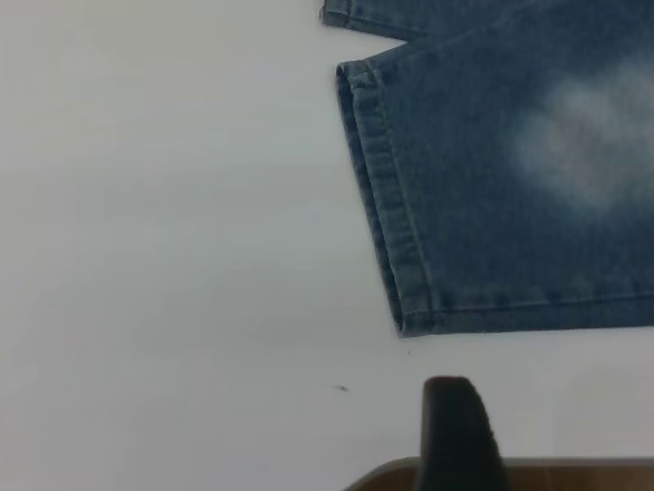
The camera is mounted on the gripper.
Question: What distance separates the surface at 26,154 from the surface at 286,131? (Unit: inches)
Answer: 6.0 inches

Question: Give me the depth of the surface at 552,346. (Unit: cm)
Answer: 39.0 centimeters

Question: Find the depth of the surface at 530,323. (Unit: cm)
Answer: 39.5 centimeters

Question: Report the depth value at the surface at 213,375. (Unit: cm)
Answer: 39.1 centimeters

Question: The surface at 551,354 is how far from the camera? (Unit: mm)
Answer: 388 millimeters

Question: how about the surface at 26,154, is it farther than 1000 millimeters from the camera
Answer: No

